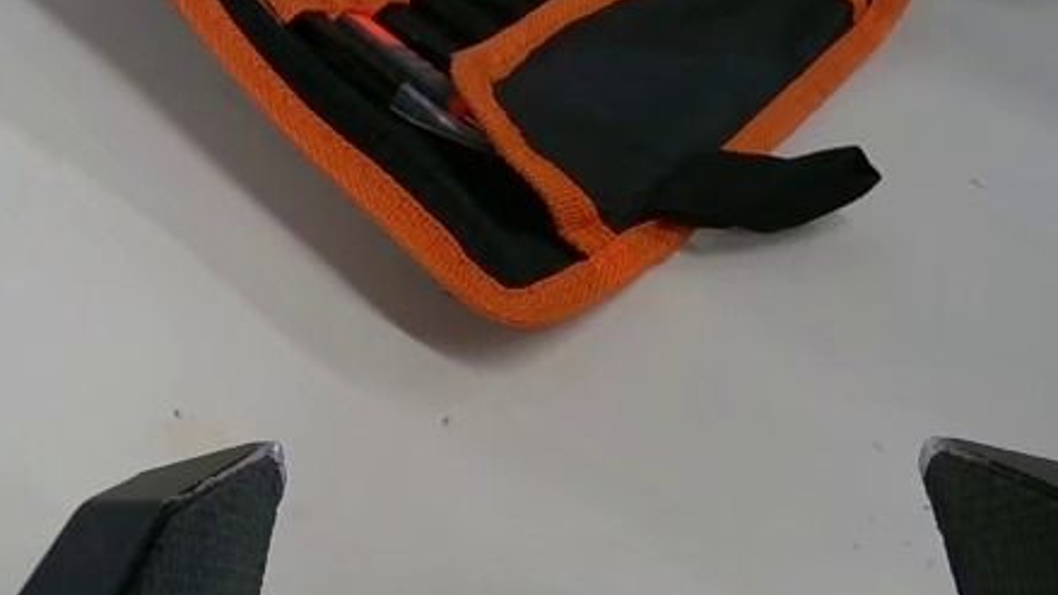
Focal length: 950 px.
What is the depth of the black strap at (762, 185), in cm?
21.0
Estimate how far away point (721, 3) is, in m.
0.244
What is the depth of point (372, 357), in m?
0.163
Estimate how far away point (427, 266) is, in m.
0.164
